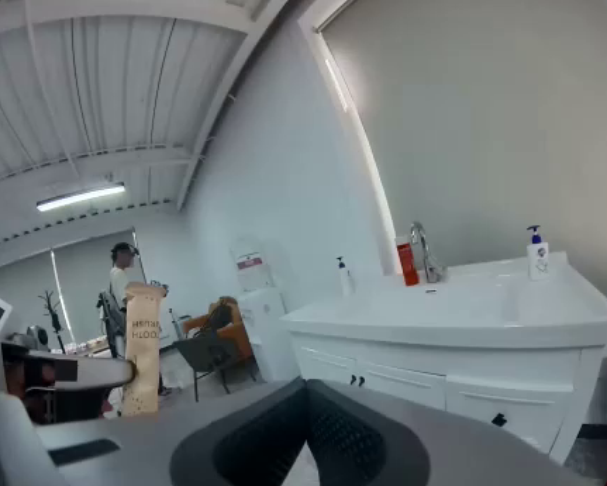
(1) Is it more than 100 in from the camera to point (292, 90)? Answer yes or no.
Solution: No.
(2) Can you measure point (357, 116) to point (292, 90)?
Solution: Around 49 cm.
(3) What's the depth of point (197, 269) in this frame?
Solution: Around 368 cm.
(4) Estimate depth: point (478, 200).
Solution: Around 78 cm.
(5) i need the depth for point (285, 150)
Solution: Around 144 cm.
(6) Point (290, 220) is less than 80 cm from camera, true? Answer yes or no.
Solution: No.
